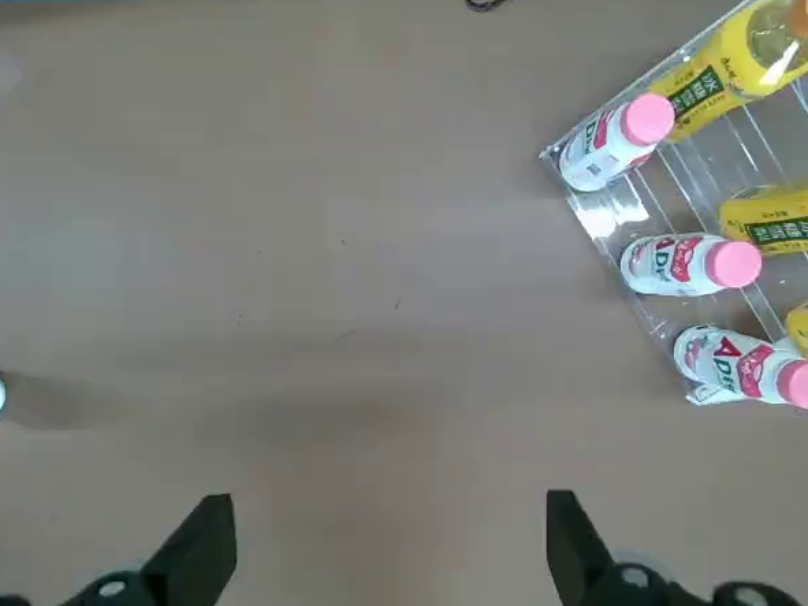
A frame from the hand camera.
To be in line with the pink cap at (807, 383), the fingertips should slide 0.320 meters to the right.
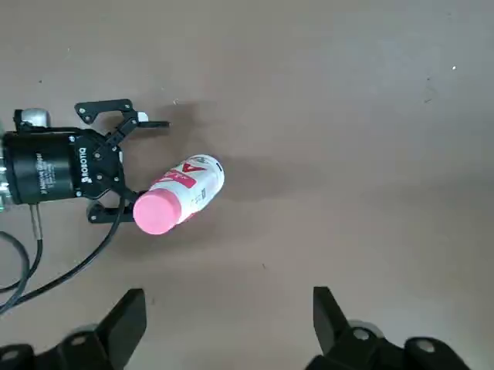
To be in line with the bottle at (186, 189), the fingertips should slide 0.052 meters to the left.
